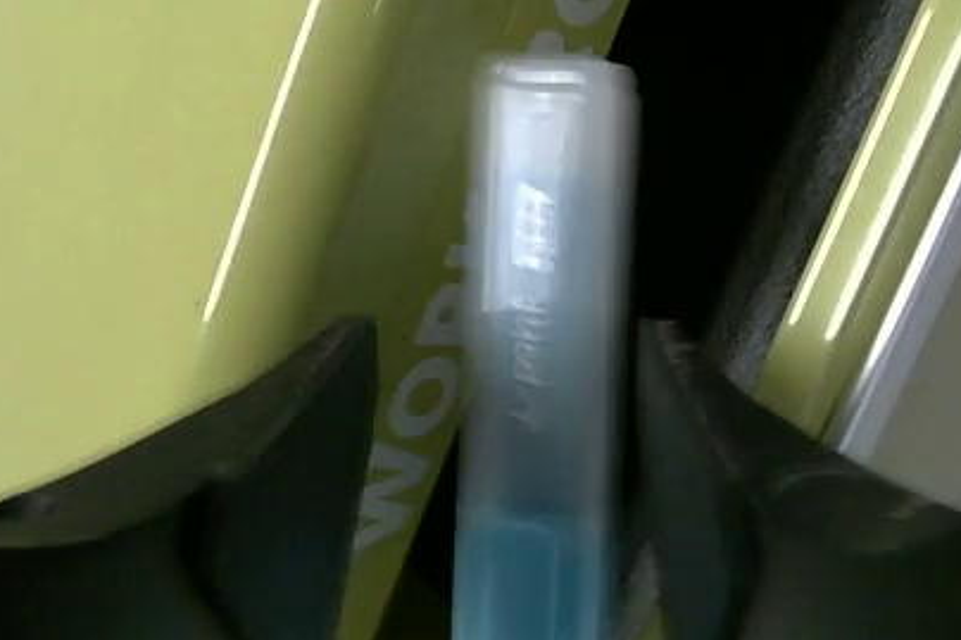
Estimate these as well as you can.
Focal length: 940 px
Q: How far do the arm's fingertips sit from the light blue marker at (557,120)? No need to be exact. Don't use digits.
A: thirty-six millimetres
